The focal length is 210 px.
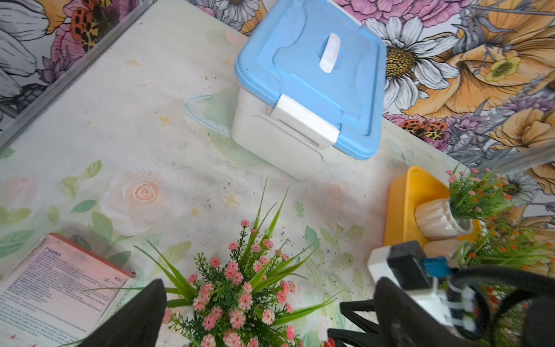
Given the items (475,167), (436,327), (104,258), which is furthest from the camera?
(475,167)

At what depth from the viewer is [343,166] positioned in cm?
53.6

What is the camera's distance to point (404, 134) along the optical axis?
0.713 metres

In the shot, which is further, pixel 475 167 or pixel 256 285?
pixel 475 167

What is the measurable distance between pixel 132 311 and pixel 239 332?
0.438 feet

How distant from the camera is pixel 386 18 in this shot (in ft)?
1.681

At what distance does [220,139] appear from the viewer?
0.420 m

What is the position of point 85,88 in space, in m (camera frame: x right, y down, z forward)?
(-0.329, -0.136, 0.355)

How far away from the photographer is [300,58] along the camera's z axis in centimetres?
33.0

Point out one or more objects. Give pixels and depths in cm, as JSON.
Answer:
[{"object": "flat pink printed carton", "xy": [48, 293], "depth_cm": 22.2}, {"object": "white latch", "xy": [304, 120], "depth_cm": 28.3}, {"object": "light-blue lid", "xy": [308, 82], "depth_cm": 31.4}]

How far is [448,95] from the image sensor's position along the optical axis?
62.8cm

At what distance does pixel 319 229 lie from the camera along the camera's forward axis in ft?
1.422

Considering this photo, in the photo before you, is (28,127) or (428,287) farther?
(28,127)

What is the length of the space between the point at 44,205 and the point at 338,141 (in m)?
0.405

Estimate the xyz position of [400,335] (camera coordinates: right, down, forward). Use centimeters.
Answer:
(4.8, 5.9, 8.5)

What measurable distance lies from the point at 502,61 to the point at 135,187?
85.2cm

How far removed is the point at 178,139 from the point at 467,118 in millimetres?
831

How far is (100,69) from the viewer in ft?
1.244
